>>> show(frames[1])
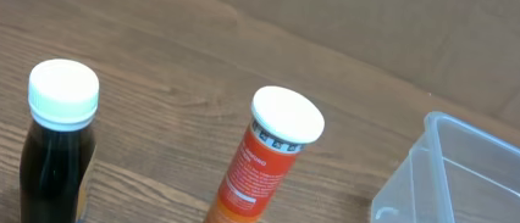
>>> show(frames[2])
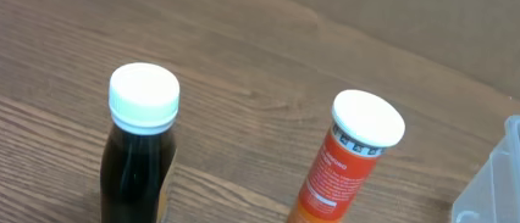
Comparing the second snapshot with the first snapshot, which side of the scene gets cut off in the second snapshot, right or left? right
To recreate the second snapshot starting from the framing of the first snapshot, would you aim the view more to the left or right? left
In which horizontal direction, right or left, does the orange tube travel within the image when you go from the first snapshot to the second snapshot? right
